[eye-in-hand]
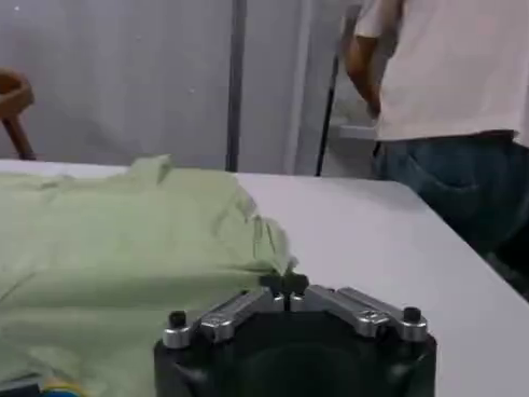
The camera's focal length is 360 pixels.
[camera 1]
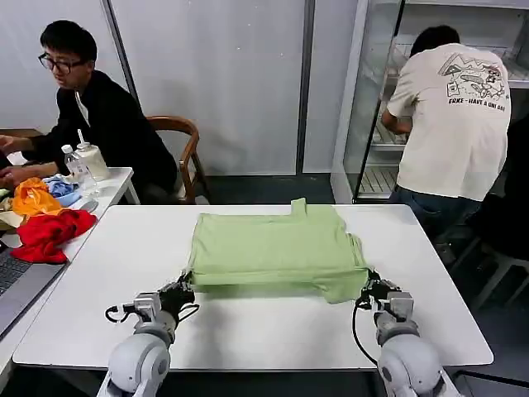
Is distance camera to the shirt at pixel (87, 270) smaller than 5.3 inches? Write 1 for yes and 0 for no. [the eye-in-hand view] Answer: 0
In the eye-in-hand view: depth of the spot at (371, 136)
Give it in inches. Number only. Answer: 47
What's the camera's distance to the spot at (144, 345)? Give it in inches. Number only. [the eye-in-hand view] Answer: 11
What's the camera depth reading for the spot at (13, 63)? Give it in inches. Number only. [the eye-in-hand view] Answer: 65
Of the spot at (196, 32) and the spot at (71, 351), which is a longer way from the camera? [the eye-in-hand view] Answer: spot at (196, 32)
